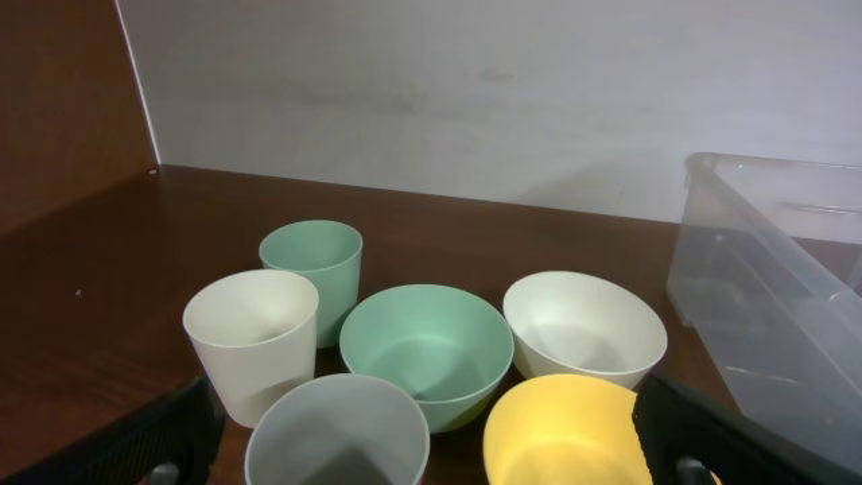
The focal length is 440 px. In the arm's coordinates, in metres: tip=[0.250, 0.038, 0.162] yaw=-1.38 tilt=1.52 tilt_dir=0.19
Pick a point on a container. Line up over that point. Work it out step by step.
Container: pixel (764, 280)
Where the gripper would land: below the picture
Gap right in the picture: about 0.220 m
Gap up in the picture: about 0.171 m
Picture right, in the arm's axes = (cos(yaw), sin(yaw)) = (cos(-1.38), sin(-1.38)) = (0.190, -0.982)
Picture up, in the arm's axes = (-sin(yaw), cos(yaw)) = (0.982, 0.190)
Move = gap right * picture right + gap up * picture up = 0.220 * (0.190, -0.982) + 0.171 * (0.982, 0.190) = (0.210, -0.184) m
Target = tip + move = (0.250, 0.038) + (0.210, -0.184) = (0.460, -0.146) m
Distance to move = sqrt(0.210^2 + (-0.184)^2) = 0.279 m
Already lined up (within 0.02 m)? 0.279 >= 0.02, so no
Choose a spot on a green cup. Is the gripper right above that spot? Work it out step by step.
Green cup: pixel (426, 336)
Where the gripper would land: below the picture
Gap right in the picture: about 0.003 m
Gap up in the picture: about 0.216 m
Picture right, in the arm's axes = (cos(yaw), sin(yaw)) = (cos(-1.38), sin(-1.38)) = (0.190, -0.982)
Picture up, in the arm's axes = (-sin(yaw), cos(yaw)) = (0.982, 0.190)
Move = gap right * picture right + gap up * picture up = 0.003 * (0.190, -0.982) + 0.216 * (0.982, 0.190) = (0.213, 0.038) m
Target = tip + move = (0.250, 0.038) + (0.213, 0.038) = (0.463, 0.076) m
Distance to move = sqrt(0.213^2 + 0.038^2) = 0.216 m
Lined up (within 0.02 m)? 0.216 >= 0.02, so no
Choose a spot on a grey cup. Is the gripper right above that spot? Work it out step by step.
Grey cup: pixel (340, 433)
Where the gripper would land: below the picture
Gap right in the picture: about -0.042 m
Gap up in the picture: about 0.083 m
Picture right, in the arm's axes = (cos(yaw), sin(yaw)) = (cos(-1.38), sin(-1.38)) = (0.190, -0.982)
Picture up, in the arm's axes = (-sin(yaw), cos(yaw)) = (0.982, 0.190)
Move = gap right * picture right + gap up * picture up = -0.042 * (0.190, -0.982) + 0.083 * (0.982, 0.190) = (0.074, 0.057) m
Target = tip + move = (0.250, 0.038) + (0.074, 0.057) = (0.324, 0.095) m
Distance to move = sqrt(0.074^2 + 0.057^2) = 0.093 m
Lined up (within 0.02 m)? 0.093 >= 0.02, so no
